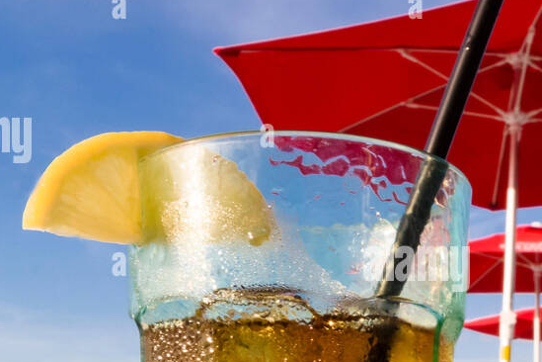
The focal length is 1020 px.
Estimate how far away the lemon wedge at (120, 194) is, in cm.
27.7
